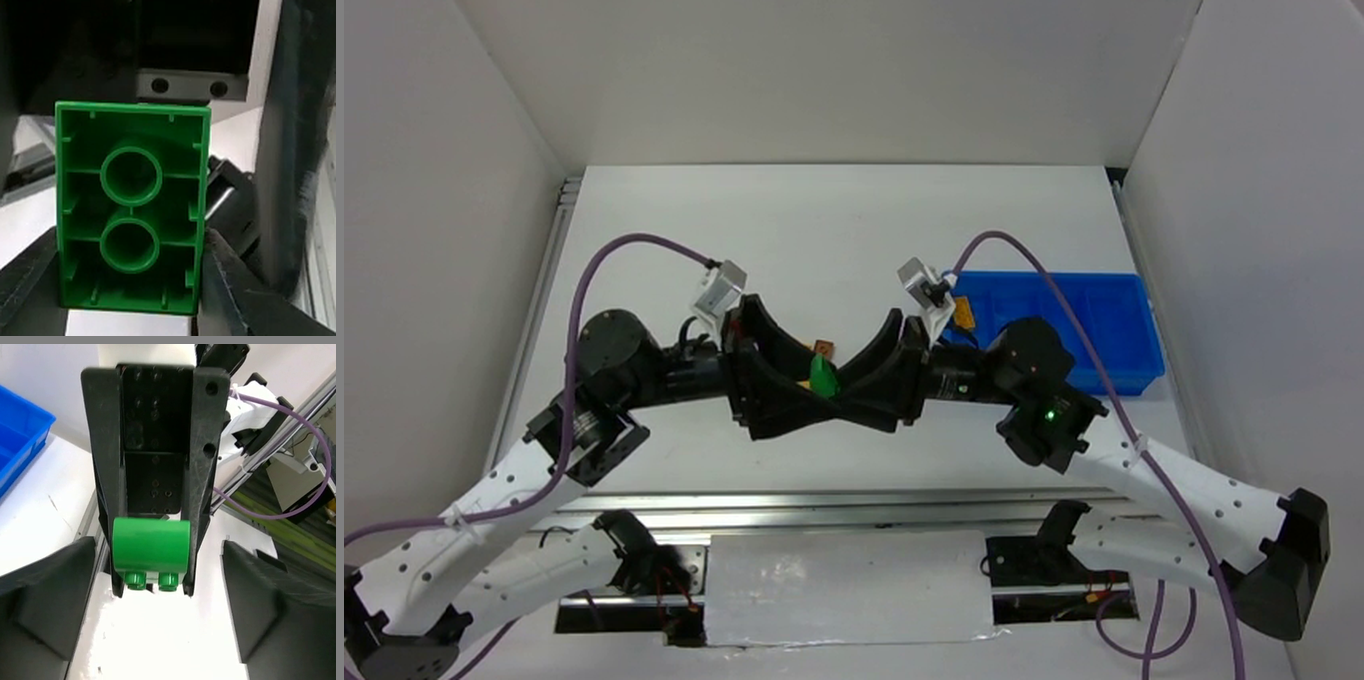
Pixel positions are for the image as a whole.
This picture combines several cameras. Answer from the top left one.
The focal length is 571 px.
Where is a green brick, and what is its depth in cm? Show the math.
Pixel: (128, 209)
Opposite edges: (56, 205), (204, 211)
Span in pixels = √((204 - 56)² + (211 - 205)²) = 148 px
True span ≈ 3.1 cm
Depth = focal length × true span / span in pixels = 571 × 3.1 / 148 = 12.0 cm
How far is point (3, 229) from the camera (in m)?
0.919
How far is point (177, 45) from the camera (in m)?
0.182
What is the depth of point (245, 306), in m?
0.092
